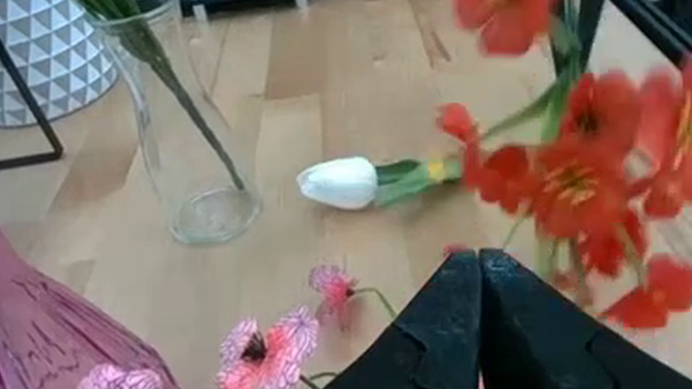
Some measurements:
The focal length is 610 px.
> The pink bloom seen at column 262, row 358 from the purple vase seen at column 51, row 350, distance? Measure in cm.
approx. 8.3cm
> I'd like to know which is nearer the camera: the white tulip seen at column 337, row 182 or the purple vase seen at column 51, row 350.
the purple vase
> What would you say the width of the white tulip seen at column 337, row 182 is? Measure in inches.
approx. 1.1in
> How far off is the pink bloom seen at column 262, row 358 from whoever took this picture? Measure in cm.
approx. 19.5cm
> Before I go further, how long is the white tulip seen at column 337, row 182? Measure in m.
approx. 0.048m
